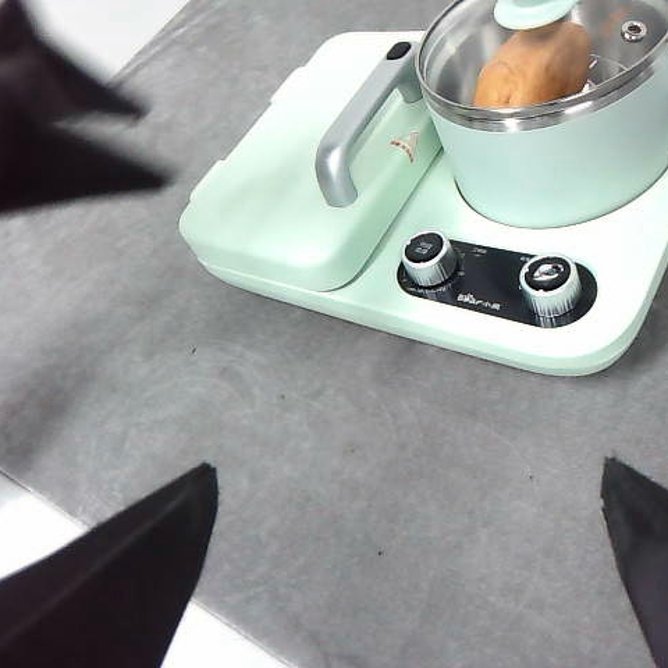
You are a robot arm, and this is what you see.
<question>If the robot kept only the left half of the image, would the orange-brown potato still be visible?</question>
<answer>no</answer>
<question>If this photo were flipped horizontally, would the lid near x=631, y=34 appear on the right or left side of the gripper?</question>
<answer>left</answer>
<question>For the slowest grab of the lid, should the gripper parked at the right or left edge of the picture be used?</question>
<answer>left</answer>
